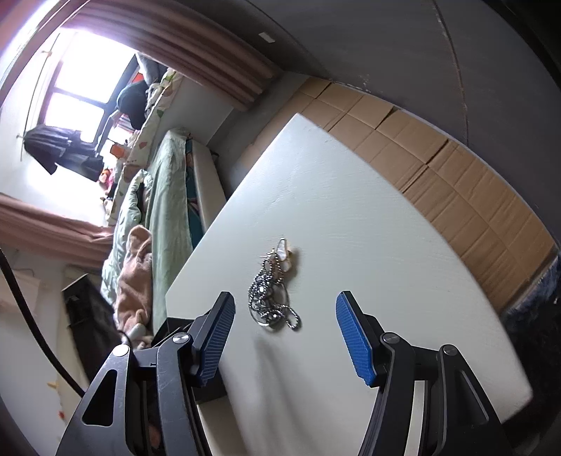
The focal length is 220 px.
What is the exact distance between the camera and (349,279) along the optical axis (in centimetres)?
15.2

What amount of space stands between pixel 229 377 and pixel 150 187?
0.957 m

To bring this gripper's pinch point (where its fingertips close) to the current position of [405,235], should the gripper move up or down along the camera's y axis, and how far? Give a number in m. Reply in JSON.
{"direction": "up", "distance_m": 0.040}

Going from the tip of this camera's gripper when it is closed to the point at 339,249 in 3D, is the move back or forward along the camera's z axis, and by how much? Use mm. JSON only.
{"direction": "forward", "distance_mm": 34}

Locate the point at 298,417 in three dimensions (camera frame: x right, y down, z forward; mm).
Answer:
(13, 157, 145)

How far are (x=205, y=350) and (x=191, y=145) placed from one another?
1.481 metres

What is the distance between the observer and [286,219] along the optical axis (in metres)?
0.213

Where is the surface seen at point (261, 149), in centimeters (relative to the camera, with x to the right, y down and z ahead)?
(-12.3, -51.1, 112.4)

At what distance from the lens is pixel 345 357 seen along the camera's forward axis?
0.451 feet

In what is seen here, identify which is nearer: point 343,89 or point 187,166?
point 343,89

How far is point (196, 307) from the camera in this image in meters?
0.305

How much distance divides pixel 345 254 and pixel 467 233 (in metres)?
0.476

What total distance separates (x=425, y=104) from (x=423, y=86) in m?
0.081

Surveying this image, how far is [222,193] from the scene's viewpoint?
1.050 m

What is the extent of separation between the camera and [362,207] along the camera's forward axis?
156 millimetres

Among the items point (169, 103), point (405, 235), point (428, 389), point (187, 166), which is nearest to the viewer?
point (428, 389)

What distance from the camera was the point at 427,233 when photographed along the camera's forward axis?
0.381ft

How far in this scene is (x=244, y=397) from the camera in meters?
0.194

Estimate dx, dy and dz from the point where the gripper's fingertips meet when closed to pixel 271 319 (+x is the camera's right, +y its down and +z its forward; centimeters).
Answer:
(-1.2, 3.7, 6.7)

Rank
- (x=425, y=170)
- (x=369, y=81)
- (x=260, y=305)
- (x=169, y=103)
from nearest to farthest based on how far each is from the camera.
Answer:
(x=260, y=305) < (x=425, y=170) < (x=369, y=81) < (x=169, y=103)

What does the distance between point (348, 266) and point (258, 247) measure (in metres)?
0.110

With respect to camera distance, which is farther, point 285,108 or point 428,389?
point 285,108

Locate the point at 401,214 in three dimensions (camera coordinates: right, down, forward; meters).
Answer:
(0.080, -0.019, 0.132)

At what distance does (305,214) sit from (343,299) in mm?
108

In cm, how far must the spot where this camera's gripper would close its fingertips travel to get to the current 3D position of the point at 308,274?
5.6

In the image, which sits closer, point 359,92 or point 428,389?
point 428,389

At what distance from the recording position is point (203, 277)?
0.308 m
